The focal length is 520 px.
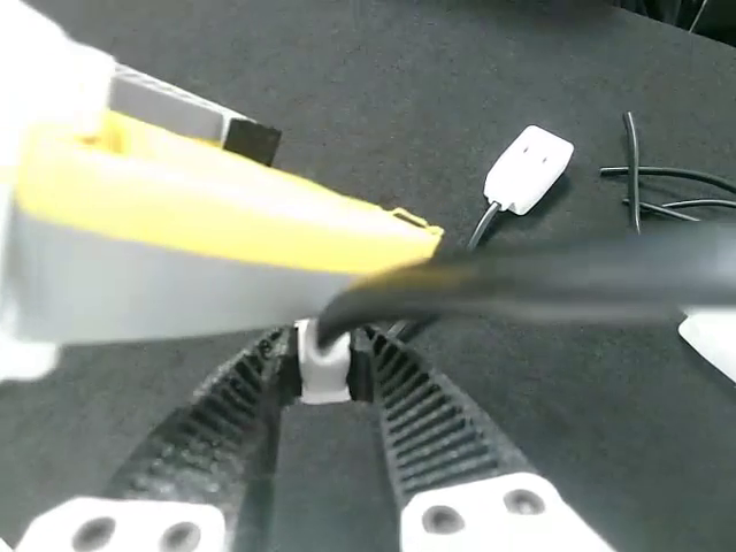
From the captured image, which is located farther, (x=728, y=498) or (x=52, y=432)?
(x=52, y=432)

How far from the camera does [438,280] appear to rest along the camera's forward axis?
68 millimetres

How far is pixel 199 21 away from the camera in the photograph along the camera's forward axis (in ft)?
1.336

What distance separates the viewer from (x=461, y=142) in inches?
12.53

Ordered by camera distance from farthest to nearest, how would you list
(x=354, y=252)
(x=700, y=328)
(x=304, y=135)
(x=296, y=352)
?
(x=304, y=135) → (x=700, y=328) → (x=296, y=352) → (x=354, y=252)

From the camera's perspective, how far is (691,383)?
23.1 centimetres

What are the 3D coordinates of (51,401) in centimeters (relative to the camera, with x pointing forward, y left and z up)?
(24.8, 14.7, -6.3)

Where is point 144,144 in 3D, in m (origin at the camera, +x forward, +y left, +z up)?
(0.068, 0.028, 0.016)

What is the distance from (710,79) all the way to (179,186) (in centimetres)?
37.6

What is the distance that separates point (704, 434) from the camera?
0.721 ft

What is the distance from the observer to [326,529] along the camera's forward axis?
0.691ft

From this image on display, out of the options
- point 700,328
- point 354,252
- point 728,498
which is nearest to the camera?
point 354,252

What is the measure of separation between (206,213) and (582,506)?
20.6cm

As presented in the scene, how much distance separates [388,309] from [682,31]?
386mm

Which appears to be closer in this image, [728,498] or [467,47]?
[728,498]

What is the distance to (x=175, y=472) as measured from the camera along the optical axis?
8.3 cm

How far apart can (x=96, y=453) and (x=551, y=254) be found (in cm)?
24.0

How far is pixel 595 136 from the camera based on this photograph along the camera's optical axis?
312 millimetres

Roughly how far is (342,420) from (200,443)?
0.151 meters

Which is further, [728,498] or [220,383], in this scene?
[728,498]

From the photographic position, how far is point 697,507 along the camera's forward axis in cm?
20.5

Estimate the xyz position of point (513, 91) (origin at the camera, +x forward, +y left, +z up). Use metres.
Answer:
(0.338, -0.098, 0.114)

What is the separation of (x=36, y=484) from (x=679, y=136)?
0.378 meters
